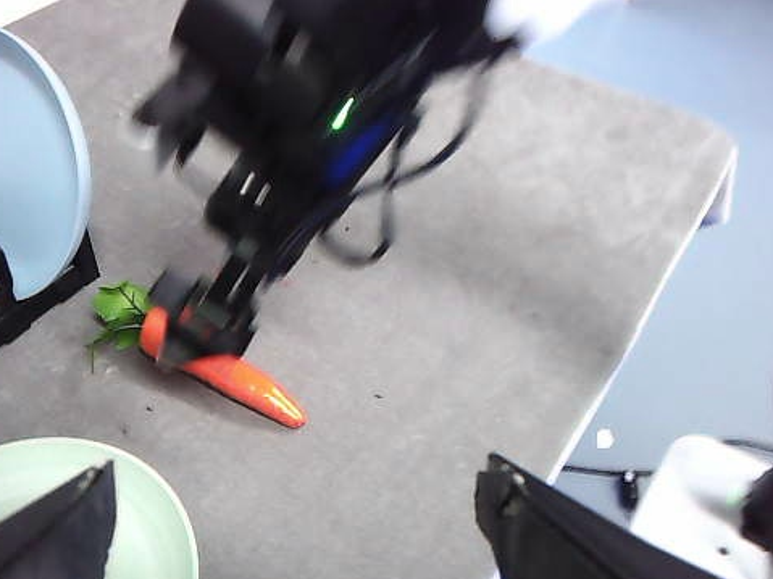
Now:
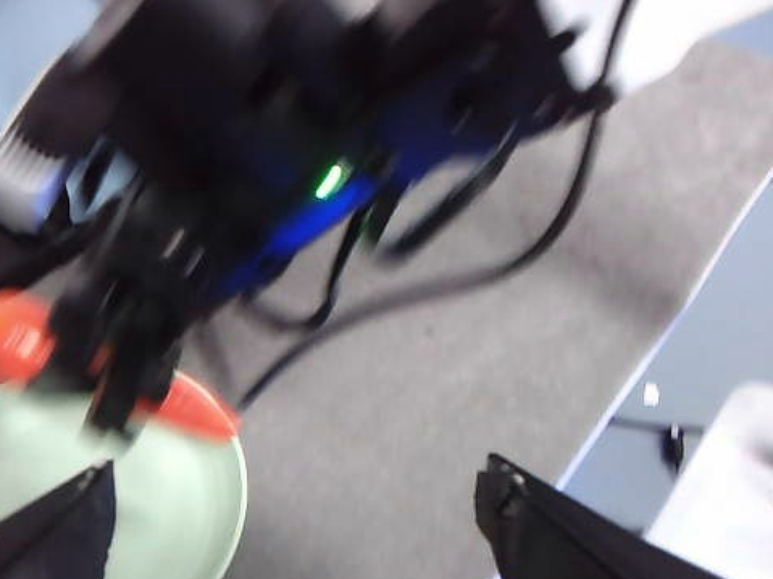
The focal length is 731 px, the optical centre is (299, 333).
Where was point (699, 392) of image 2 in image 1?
[651, 430]
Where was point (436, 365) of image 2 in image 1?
[386, 428]
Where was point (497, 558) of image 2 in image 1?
on the gripper
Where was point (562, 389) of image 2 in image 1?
[510, 447]
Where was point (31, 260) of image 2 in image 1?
out of view
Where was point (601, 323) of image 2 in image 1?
[544, 378]
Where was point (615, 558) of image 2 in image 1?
on the gripper
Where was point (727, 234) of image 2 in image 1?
[658, 286]
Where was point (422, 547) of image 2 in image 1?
out of view
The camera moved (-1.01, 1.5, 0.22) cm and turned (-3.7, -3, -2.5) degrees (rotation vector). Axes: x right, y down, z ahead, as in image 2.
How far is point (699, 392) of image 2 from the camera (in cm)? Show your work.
Match in image 1: (651, 430)
Lens distortion: small
With the camera's turn undone = (651, 430) rotated by (3.7, 3, 2.5) degrees = (693, 401)
Disparity in y = 401 - 392 = 9 px, too small to triangulate
Depth by eye ≈ 140.7 cm
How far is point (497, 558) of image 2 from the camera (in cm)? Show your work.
Match in image 1: it moves with the camera, so can't triangulate
Depth by eye ≈ 12.3 cm
